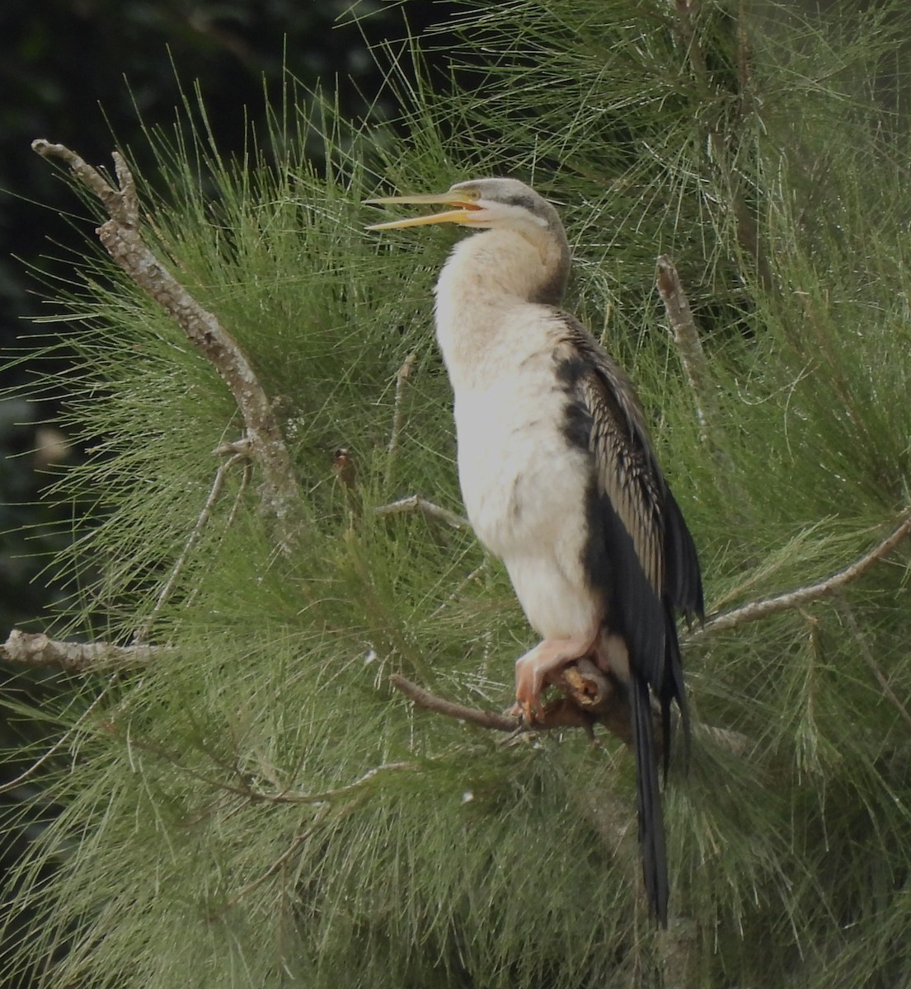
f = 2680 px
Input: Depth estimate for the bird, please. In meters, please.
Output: Depth: 2.41 meters.
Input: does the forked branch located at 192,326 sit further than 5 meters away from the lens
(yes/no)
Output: No.
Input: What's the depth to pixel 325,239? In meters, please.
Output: Somewhere near 2.77 meters.
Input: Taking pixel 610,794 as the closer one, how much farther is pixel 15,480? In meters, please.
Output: Looks like 1.11 meters.
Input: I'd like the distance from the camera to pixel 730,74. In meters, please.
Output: Maybe 2.79 meters.
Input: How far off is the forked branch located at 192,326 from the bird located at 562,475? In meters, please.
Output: Just about 0.37 meters.
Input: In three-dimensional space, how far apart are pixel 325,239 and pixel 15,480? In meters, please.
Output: Estimated: 0.91 meters.
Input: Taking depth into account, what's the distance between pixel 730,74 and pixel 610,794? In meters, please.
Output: Around 0.81 meters.
